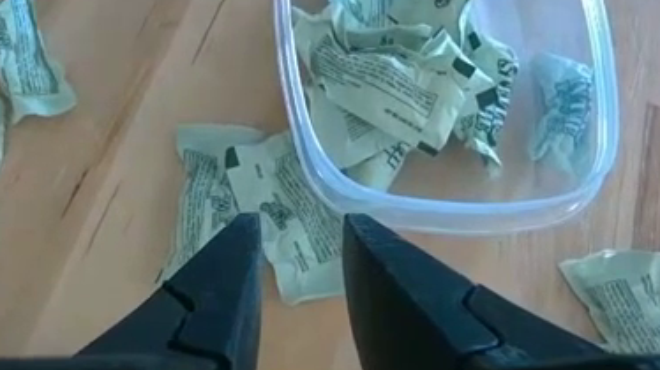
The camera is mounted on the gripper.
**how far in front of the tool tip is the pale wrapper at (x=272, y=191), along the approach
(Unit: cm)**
7.7 centimetres

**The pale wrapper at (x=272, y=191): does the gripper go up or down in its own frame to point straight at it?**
down

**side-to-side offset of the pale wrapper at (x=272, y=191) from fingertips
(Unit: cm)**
left: 0.6 centimetres

